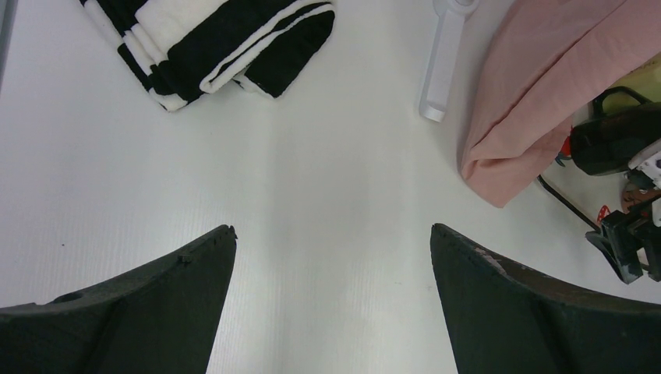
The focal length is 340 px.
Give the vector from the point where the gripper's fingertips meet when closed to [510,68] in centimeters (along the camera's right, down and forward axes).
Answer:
(15.6, -12.5, 14.7)

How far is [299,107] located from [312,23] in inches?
3.78

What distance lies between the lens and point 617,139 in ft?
1.410

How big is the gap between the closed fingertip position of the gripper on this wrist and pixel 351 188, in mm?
267

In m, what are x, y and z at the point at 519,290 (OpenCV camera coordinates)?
(0.042, 0.023, 0.077)

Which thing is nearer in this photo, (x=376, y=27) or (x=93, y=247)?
(x=93, y=247)

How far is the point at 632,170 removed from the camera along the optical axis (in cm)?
31.5

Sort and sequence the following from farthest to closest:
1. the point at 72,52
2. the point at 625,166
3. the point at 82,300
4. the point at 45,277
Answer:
the point at 625,166
the point at 72,52
the point at 45,277
the point at 82,300

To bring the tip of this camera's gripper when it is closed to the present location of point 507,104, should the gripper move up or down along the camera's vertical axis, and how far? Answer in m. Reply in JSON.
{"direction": "up", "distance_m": 0.100}

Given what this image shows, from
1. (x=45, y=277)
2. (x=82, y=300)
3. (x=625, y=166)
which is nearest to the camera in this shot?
(x=82, y=300)

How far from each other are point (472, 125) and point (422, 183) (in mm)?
94

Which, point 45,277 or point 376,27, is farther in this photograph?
point 376,27

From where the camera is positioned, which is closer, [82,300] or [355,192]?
[82,300]

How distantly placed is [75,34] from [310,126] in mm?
281

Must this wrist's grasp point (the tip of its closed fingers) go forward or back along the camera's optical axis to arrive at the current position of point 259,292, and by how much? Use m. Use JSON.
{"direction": "forward", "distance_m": 0.231}

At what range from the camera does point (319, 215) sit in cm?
40.3

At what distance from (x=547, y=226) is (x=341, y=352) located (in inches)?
12.84

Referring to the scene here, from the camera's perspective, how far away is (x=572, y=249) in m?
0.466

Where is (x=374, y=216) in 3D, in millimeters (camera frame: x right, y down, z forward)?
(48, 35, 416)

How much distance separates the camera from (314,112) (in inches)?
16.42

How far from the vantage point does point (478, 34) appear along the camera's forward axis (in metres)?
0.479

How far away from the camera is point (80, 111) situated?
36.5 centimetres

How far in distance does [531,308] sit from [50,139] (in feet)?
1.496

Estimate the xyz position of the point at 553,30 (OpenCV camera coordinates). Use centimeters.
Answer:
(17.0, -12.2, 25.9)

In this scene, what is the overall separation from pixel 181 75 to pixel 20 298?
27.7cm

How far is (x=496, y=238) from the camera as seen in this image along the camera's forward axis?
0.445 meters

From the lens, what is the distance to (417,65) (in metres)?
0.453
